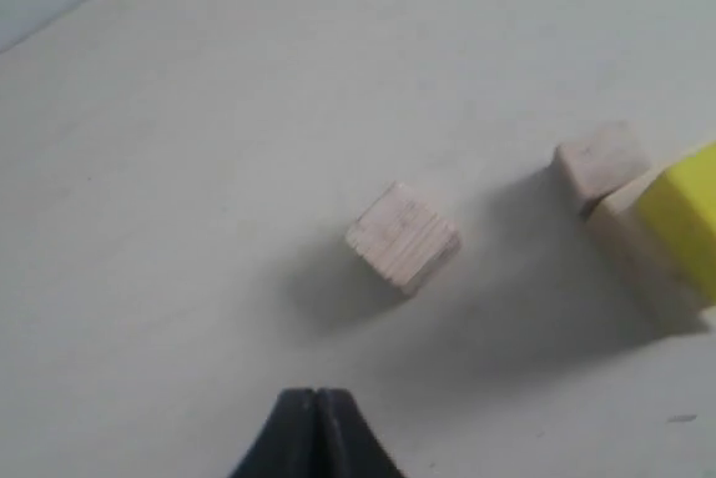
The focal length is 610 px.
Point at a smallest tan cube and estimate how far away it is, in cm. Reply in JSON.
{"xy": [401, 236], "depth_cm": 36.2}
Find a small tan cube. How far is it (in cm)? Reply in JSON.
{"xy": [600, 161], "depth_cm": 34.6}
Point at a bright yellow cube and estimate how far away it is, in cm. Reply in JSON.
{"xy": [679, 205], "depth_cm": 25.6}
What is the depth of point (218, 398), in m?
0.432
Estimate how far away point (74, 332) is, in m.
0.474
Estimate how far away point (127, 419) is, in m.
0.451
